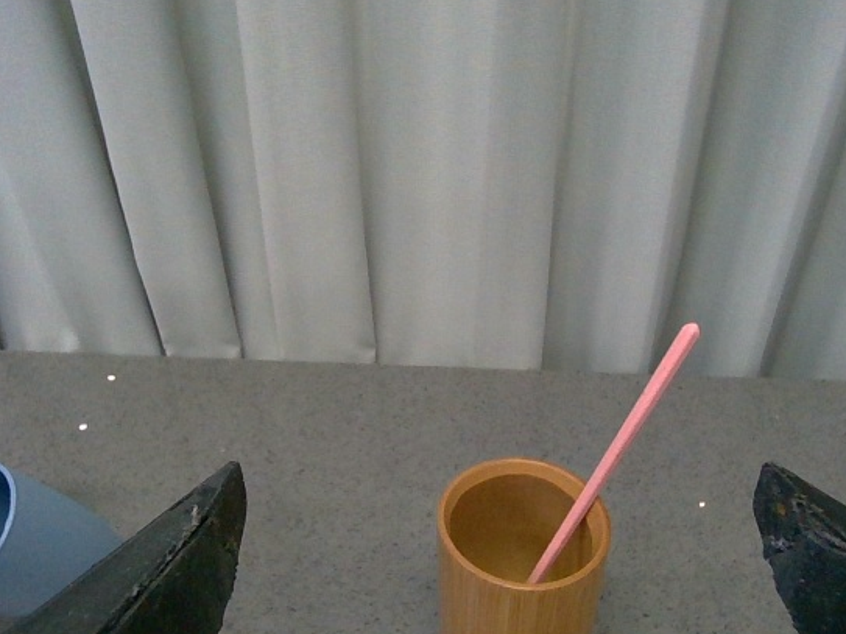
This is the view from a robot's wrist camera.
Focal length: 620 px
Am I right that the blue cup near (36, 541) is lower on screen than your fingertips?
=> Yes
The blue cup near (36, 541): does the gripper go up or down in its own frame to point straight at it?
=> down
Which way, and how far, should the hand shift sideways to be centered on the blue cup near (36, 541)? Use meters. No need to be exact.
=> 0.23 to the left
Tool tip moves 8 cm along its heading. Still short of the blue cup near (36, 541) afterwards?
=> Yes
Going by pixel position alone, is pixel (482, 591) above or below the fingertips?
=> Below
